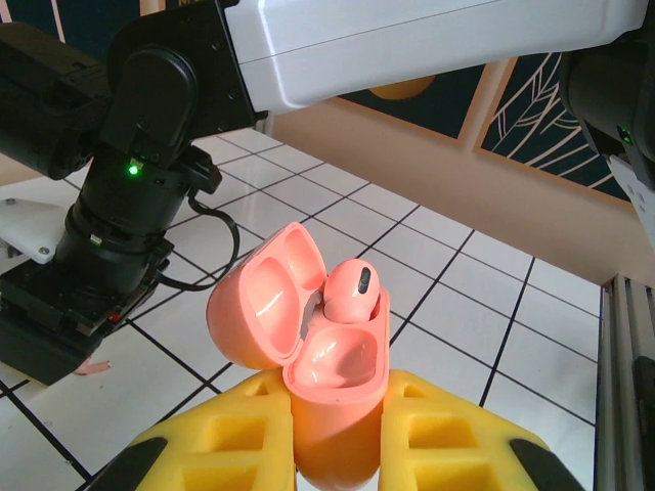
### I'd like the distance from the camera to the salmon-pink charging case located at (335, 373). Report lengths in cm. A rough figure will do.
9 centimeters

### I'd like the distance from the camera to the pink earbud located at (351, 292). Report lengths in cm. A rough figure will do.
11 centimeters

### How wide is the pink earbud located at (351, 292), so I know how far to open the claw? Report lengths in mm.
16 millimeters

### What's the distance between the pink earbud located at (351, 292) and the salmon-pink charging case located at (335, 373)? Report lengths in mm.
24 millimeters

